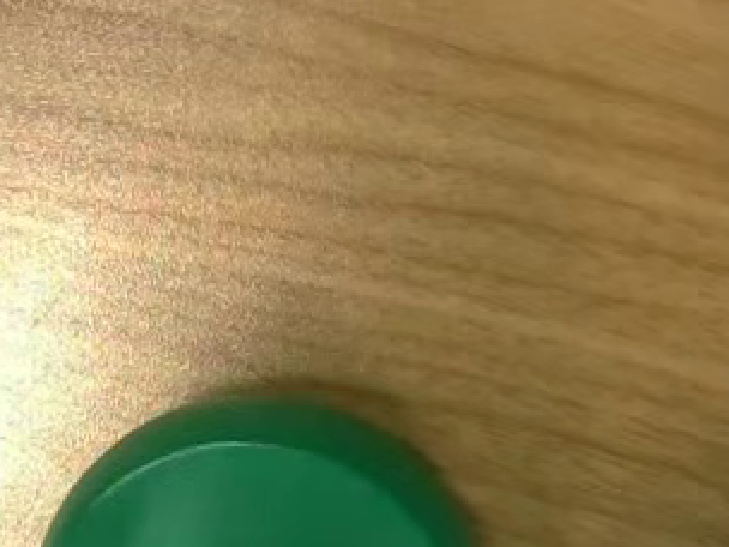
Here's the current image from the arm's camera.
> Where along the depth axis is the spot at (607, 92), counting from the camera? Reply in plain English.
About 12.1 cm.
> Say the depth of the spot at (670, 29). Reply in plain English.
Around 12.0 cm.
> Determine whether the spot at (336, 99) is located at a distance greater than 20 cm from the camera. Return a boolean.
false
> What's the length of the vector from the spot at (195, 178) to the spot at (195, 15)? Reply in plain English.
Somewhere around 2.1 cm.
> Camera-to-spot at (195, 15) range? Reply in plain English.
12.4 cm, roughly.
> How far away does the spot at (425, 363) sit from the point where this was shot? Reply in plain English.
It's about 12.6 cm away.
